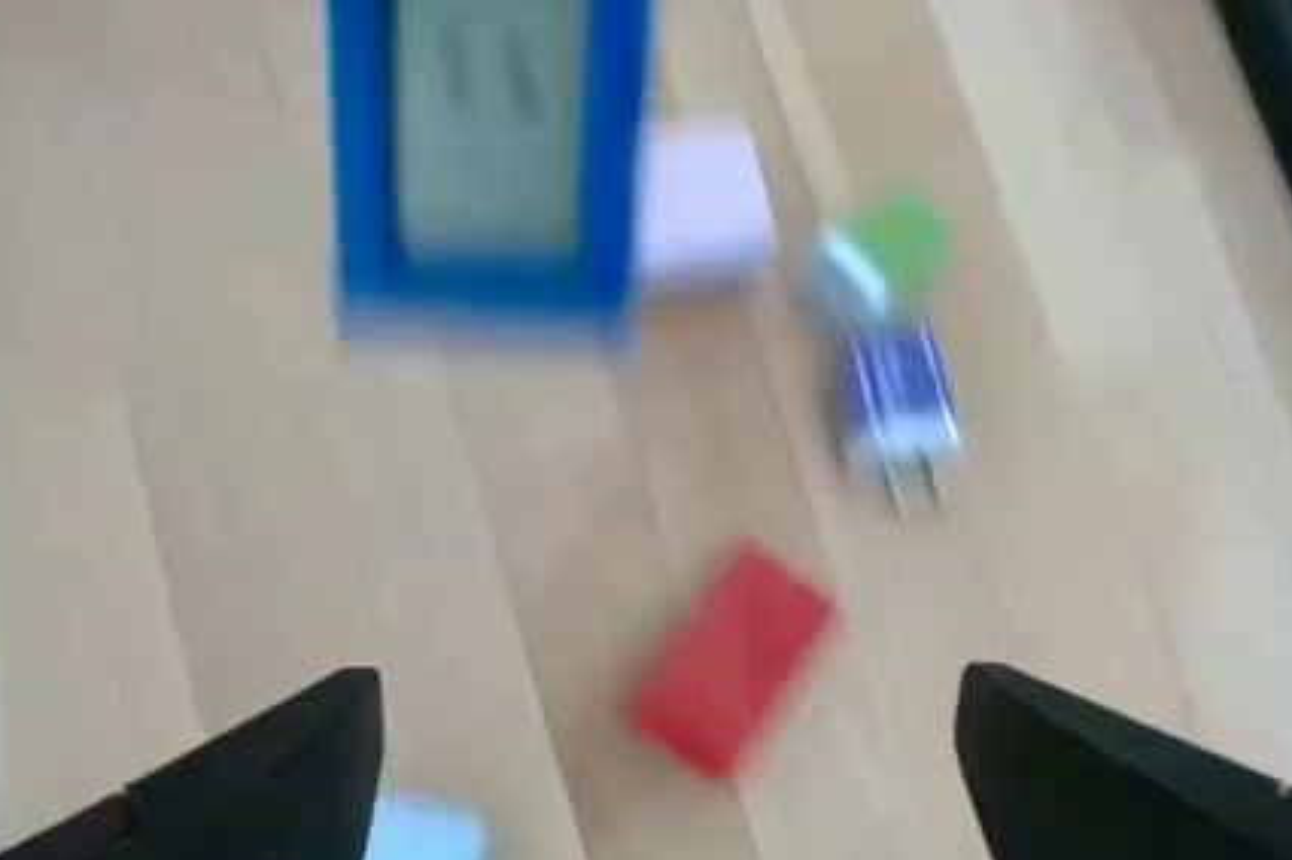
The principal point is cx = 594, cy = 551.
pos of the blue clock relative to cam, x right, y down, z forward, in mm (-11, -48, 104)
